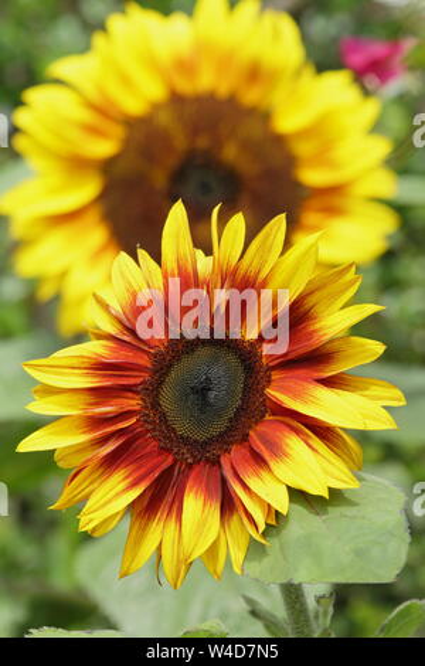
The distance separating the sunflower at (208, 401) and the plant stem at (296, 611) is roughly 84 millimeters.
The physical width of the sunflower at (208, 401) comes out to 115 millimeters.
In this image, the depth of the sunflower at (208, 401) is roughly 512 millimeters.
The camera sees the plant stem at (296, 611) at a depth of 542 millimeters.
